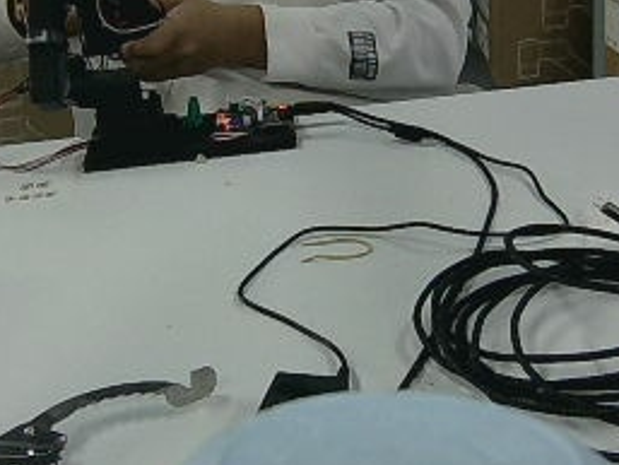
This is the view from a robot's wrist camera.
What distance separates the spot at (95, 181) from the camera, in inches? 39.4 inches
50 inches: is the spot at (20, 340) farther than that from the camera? no
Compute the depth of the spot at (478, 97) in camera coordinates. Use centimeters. 108.2 centimeters
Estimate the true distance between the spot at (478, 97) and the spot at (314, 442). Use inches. 38.2 inches
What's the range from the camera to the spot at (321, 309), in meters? 0.778 meters
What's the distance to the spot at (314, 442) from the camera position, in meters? 0.139 meters
